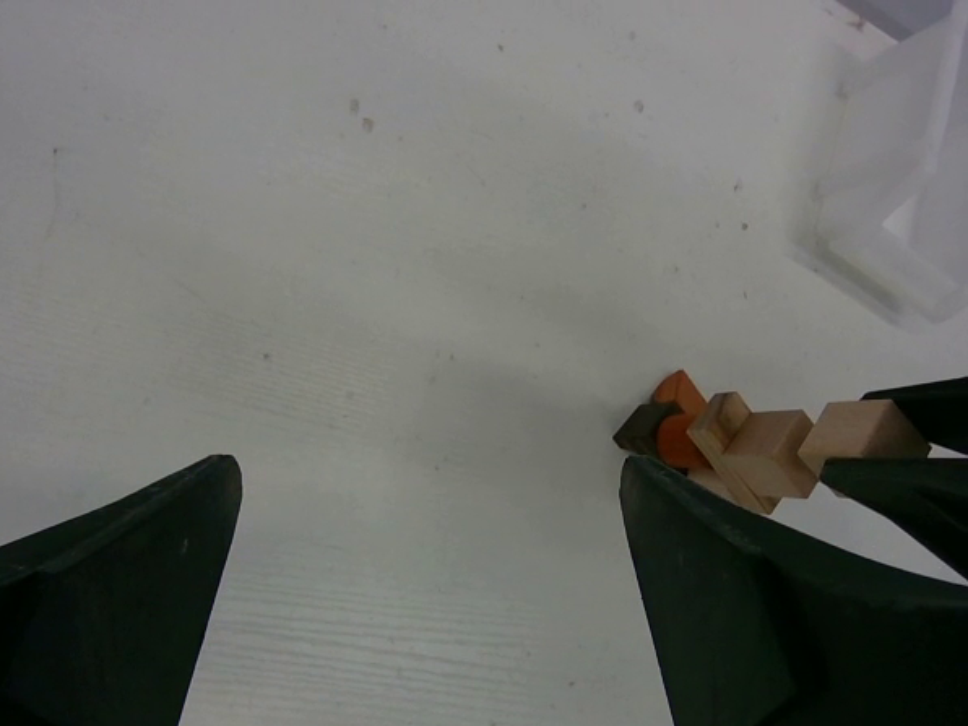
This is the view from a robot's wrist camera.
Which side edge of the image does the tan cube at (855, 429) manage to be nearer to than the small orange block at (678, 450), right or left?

Right.

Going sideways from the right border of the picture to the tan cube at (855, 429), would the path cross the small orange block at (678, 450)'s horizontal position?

No.

